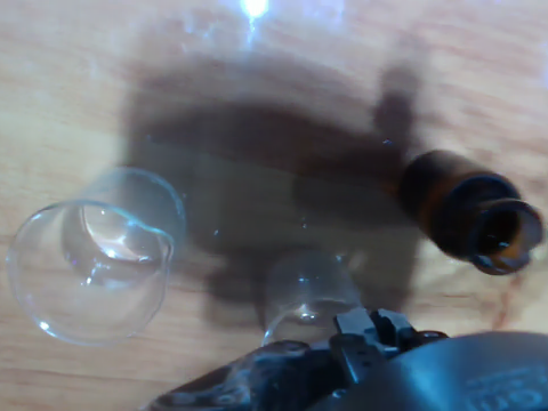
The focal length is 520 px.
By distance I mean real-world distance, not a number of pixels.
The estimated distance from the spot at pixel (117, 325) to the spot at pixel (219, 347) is 78 mm.
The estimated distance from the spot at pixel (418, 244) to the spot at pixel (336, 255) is 61 mm.
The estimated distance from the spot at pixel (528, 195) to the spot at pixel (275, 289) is 193 mm.
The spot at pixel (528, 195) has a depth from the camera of 371 mm.
